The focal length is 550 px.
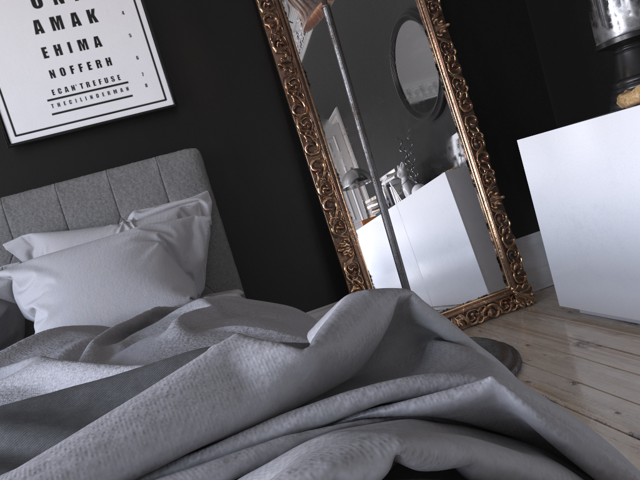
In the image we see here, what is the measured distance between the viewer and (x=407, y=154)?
9.65 feet

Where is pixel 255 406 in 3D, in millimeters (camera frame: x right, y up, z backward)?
(-65, -156, -556)

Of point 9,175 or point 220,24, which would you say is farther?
point 220,24

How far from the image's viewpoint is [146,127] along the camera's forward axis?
108 inches

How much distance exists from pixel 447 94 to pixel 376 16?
1.84 ft

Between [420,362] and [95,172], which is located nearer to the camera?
[420,362]

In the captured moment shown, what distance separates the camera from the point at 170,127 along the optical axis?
9.07ft

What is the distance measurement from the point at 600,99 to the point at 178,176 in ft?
7.30

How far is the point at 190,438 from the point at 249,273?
7.77 feet

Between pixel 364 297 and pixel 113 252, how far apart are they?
162 centimetres

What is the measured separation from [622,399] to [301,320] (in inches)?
42.0

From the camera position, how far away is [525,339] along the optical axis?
2.54 meters

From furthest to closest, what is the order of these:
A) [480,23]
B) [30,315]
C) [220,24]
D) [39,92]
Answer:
1. [480,23]
2. [220,24]
3. [39,92]
4. [30,315]

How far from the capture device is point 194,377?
56 centimetres

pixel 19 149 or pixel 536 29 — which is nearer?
pixel 19 149

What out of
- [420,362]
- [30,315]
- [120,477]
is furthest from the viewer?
[30,315]

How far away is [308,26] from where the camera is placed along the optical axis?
2.86m

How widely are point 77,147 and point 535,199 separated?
221 cm

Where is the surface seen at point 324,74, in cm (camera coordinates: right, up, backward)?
(2, 91, -286)

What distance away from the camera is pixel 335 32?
2260 millimetres

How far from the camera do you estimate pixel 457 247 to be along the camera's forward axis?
117 inches

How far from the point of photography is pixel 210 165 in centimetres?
281

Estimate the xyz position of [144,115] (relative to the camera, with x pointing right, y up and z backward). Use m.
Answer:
(-0.87, 0.67, -2.73)
